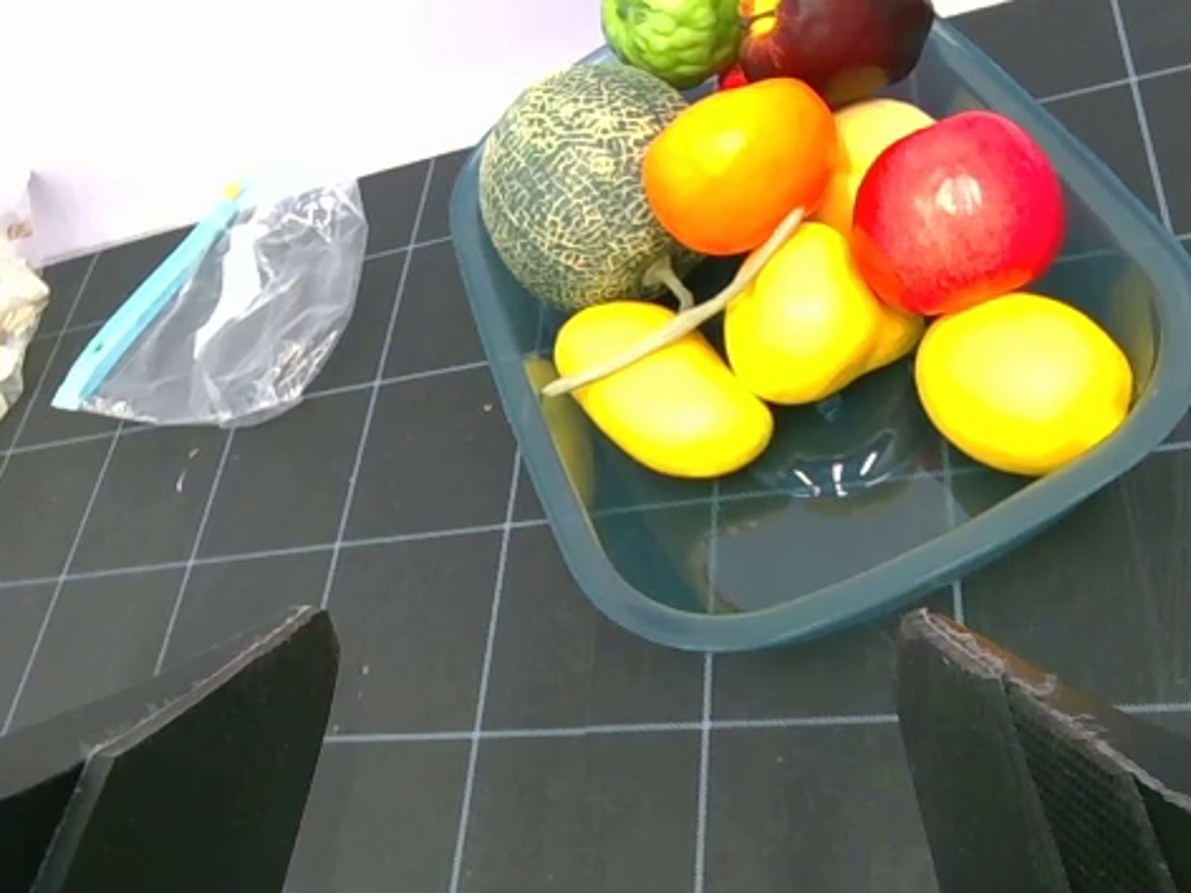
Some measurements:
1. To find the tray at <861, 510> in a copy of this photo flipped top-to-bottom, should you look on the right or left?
right
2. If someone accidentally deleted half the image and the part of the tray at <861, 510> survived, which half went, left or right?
left
